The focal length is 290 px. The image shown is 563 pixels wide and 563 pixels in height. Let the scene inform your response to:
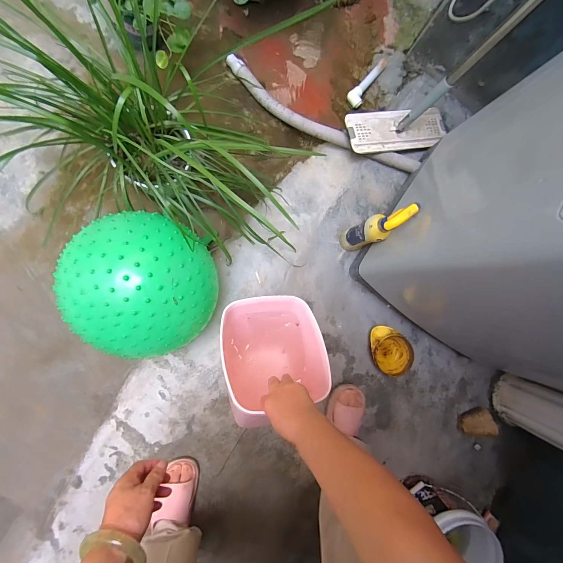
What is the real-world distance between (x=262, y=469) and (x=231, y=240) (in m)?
0.65

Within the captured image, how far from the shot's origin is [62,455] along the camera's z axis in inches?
29.70

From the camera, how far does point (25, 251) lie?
0.75 metres

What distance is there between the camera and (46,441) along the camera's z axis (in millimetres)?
755

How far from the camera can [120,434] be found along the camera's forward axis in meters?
0.77

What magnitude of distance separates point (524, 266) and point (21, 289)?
4.510ft

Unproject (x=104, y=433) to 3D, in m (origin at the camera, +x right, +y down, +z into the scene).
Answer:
(-0.464, 0.399, 0.772)

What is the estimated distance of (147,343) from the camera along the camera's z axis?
556 mm

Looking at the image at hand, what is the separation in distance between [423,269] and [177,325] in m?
0.67

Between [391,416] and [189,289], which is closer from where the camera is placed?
[189,289]

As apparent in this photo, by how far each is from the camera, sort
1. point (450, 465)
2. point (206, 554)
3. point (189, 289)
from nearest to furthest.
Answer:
1. point (189, 289)
2. point (206, 554)
3. point (450, 465)

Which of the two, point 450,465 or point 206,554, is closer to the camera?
point 206,554

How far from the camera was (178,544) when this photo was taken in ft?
2.07

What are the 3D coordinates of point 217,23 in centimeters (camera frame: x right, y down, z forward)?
(-19.0, -76.2, 86.8)

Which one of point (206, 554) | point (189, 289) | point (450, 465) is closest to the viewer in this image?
point (189, 289)

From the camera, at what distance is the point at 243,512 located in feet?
2.67

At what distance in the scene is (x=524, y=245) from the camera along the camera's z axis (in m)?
0.83

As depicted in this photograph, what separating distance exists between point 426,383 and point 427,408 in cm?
8.0

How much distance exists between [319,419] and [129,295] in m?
0.38

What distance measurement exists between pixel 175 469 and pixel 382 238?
0.78 m

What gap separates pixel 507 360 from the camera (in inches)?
36.78

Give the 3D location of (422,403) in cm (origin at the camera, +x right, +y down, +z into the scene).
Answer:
(43.8, 37.9, 91.1)

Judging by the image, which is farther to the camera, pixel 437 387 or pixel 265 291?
pixel 437 387
